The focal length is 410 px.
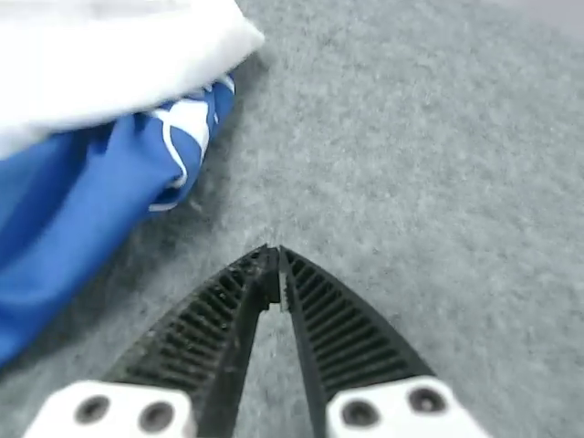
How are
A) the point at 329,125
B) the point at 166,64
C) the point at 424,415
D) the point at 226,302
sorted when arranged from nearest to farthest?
the point at 424,415, the point at 226,302, the point at 166,64, the point at 329,125

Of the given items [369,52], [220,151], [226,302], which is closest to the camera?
[226,302]

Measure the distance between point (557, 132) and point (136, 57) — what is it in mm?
324

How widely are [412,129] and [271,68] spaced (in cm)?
10.5

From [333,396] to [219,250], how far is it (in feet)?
0.43

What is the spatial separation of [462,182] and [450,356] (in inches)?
4.63

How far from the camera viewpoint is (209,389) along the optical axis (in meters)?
0.08

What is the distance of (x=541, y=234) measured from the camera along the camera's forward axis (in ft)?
0.91

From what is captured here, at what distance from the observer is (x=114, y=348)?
0.17 meters

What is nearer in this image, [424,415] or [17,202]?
[424,415]

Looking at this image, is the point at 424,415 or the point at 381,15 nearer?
the point at 424,415

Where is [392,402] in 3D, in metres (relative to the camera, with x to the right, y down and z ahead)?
(0.019, 0.034, 0.074)

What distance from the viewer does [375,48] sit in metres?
0.32

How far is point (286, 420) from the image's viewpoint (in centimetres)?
17.8

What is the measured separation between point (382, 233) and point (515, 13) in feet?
1.05

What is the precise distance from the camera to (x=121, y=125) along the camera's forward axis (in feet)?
0.58

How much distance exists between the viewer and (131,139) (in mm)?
173

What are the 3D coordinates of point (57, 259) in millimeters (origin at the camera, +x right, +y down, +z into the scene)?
(-81, 16, 146)

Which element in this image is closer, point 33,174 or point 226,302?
point 226,302

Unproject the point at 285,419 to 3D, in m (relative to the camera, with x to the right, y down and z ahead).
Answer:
(-0.001, 0.088, 0.178)

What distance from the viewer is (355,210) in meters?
0.24

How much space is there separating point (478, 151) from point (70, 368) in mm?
280

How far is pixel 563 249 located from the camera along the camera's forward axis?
0.28 meters
